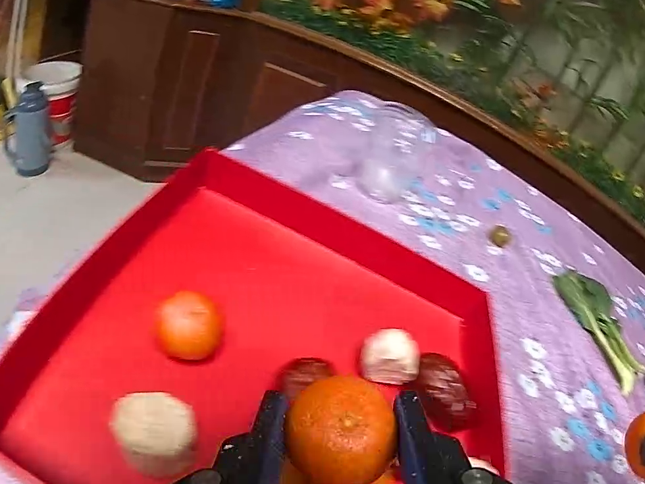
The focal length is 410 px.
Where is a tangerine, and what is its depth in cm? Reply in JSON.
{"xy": [341, 430], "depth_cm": 10.5}
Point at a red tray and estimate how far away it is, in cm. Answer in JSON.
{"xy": [225, 182], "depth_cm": 27.8}
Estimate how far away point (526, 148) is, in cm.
119.9
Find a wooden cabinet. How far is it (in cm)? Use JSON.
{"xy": [185, 70], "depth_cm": 119.9}
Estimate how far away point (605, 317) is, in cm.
42.8
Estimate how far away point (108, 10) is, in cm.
100.3
